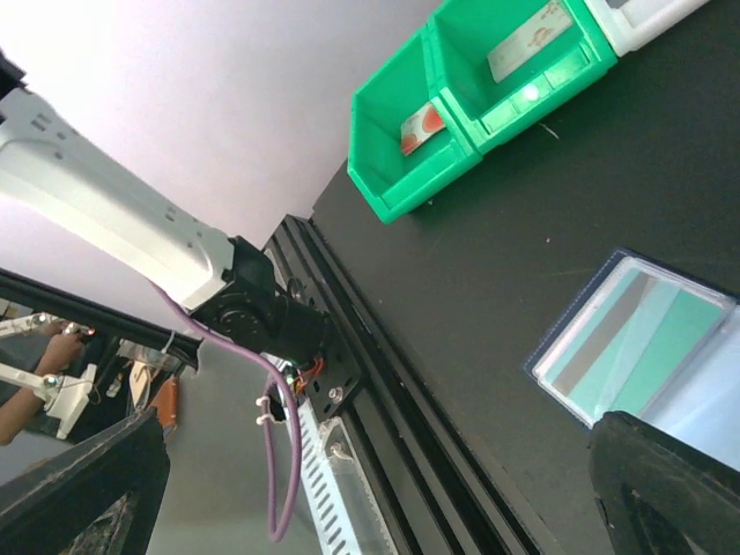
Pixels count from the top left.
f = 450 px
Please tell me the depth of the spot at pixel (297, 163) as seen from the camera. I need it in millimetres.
I'd estimate 723 millimetres.
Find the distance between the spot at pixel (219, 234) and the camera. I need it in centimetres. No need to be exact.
Depth: 40 centimetres.
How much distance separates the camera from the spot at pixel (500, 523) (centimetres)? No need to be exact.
28 centimetres, roughly.
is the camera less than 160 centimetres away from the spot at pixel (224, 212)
Yes
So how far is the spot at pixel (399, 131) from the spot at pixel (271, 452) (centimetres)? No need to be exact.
My estimate is 40 centimetres.
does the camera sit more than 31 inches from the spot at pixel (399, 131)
No
